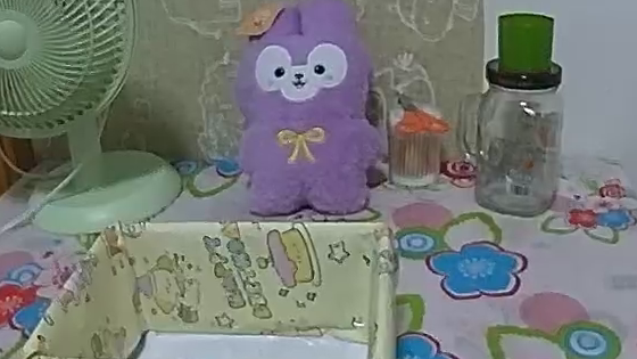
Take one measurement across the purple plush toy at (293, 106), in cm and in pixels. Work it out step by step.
Actual span ≈ 12.2 cm
Edge pixels: (242, 110), (365, 102)
Span in pixels = √((365 - 242)² + (110 - 102)²) = 123 px
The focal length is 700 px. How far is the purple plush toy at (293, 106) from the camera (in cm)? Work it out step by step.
Distance from the camera = focal length × actual span / span in pixels = 700 × 12.2 / 123 = 69.4 cm
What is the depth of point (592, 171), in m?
0.764
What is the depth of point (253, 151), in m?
0.673
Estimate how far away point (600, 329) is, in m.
0.507
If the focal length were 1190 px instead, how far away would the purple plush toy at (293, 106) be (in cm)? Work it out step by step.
Distance from the camera = focal length × actual span / span in pixels = 1190 × 12.2 / 123 = 118.0 cm
